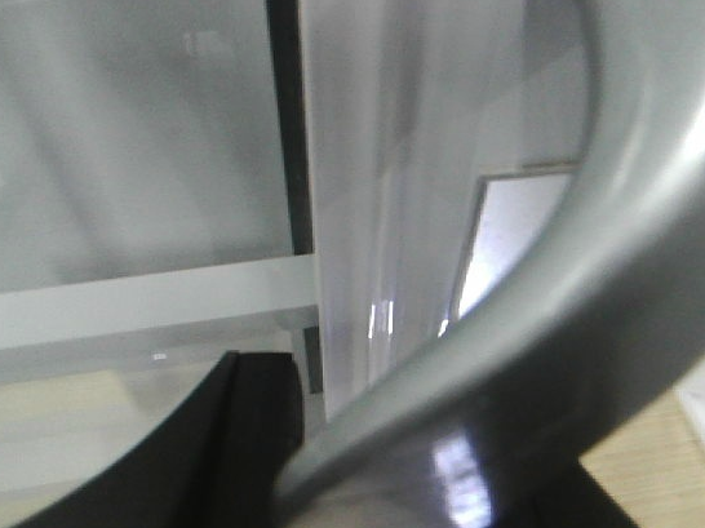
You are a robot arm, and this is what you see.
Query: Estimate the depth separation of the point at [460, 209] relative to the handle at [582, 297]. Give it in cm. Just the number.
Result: 11.0
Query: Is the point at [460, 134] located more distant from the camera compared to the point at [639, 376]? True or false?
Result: True
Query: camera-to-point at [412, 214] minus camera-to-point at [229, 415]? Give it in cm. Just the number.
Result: 6.7
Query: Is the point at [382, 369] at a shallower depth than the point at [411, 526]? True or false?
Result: False
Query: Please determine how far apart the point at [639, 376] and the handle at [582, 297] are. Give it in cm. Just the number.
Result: 1.1
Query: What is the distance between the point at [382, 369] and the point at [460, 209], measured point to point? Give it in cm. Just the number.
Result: 7.6
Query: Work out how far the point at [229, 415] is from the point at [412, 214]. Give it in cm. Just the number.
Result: 8.2
